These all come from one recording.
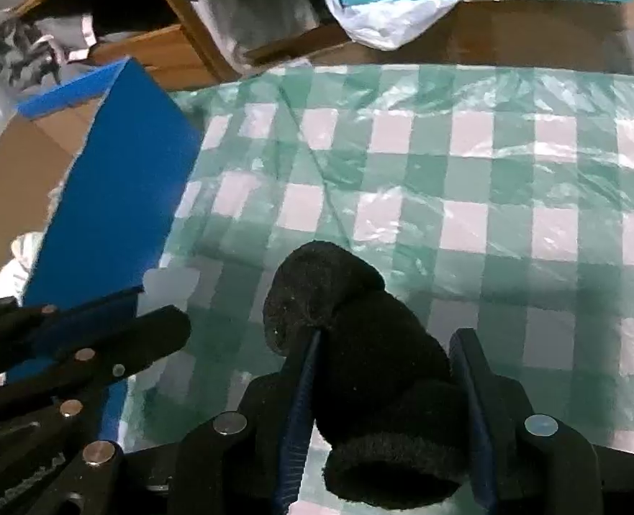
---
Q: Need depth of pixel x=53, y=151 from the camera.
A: 45.5 cm.
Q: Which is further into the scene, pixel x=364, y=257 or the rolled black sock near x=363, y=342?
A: Pixel x=364, y=257.
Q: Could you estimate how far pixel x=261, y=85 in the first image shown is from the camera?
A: 36.1 cm.
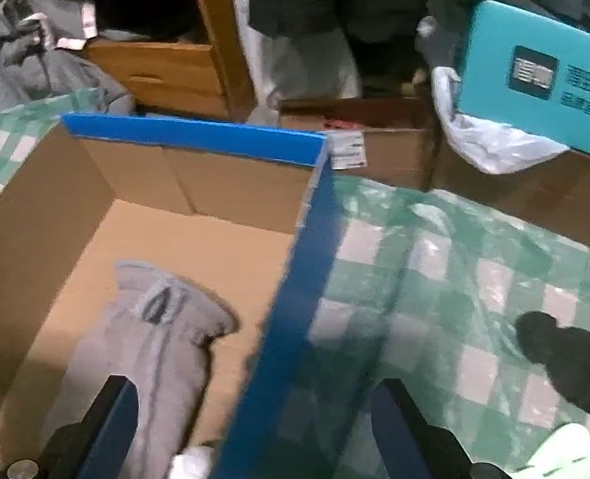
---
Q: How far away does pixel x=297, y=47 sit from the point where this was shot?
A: 70.7 cm.
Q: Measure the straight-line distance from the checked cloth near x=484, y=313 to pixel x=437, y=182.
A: 41.5 cm.
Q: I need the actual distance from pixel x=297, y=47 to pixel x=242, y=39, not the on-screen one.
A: 9.7 cm.
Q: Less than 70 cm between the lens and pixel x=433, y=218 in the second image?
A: Yes.
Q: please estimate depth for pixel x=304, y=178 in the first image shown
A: 32.5 cm.
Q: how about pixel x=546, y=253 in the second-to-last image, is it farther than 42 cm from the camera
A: No.
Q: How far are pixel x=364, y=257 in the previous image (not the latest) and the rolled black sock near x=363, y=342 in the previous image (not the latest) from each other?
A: 19.0 cm.
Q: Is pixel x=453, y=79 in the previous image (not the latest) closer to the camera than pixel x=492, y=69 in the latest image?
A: Yes.
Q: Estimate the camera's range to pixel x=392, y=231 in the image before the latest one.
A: 29.2 cm.
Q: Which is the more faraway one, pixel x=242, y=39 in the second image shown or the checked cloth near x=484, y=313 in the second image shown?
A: Pixel x=242, y=39 in the second image shown.
